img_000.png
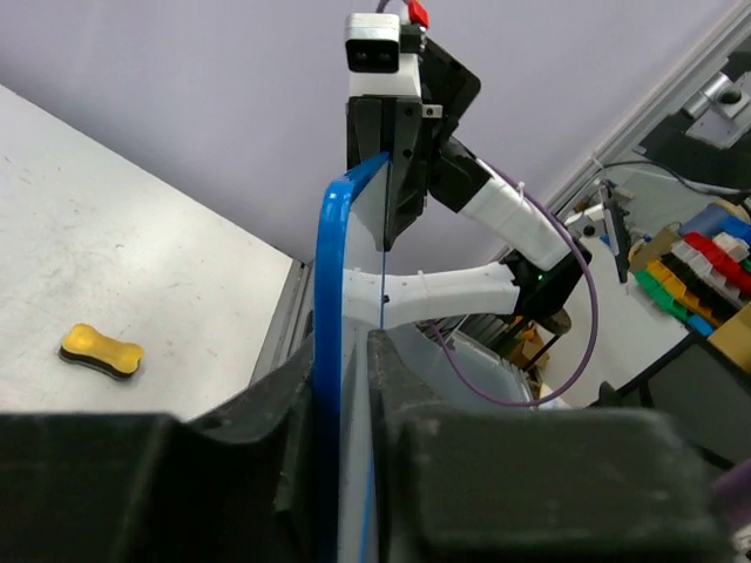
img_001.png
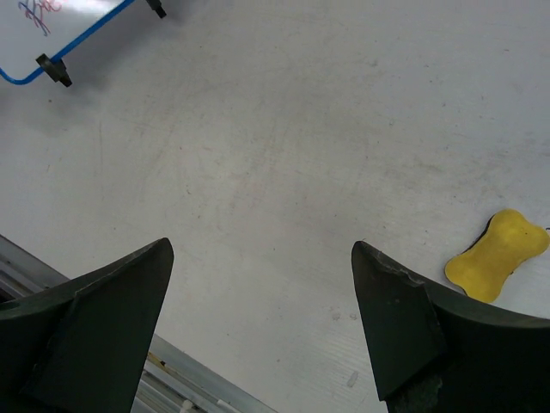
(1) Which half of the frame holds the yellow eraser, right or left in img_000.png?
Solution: left
